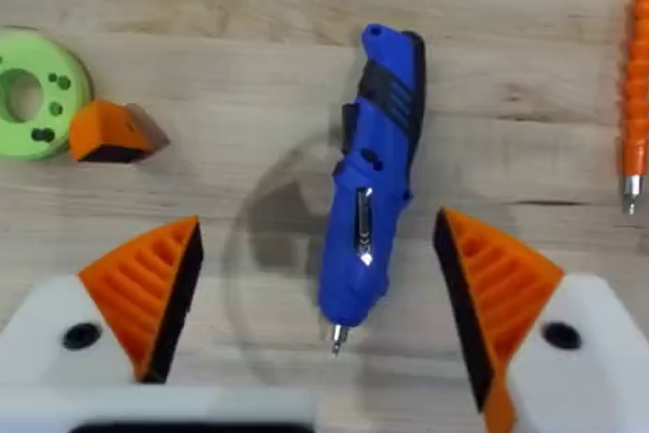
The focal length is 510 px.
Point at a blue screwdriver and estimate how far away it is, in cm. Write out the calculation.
Location: (373, 180)
Edges: (351, 327), (395, 30)
Size in the image = √((395 - 351)² + (327 - 30)²) = 300 px
True size ≈ 20.3 cm
Depth = focal length × true size / size in the image = 510 × 20.3 / 300 = 34.5 cm
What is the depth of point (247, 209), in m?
0.381
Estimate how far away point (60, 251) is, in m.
0.384
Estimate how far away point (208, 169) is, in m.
0.379
